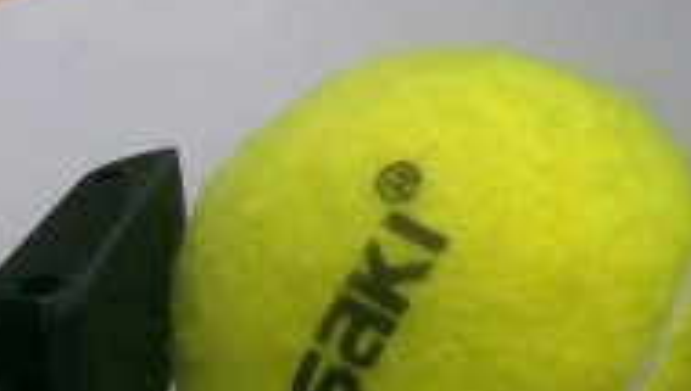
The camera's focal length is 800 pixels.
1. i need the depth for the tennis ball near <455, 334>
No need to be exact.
2 in, roughly.
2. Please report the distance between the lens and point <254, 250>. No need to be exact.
3 in.
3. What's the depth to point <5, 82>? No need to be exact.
I'd say 13 in.
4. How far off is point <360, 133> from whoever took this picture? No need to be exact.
3 in from the camera.
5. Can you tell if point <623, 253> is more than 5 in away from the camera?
nope
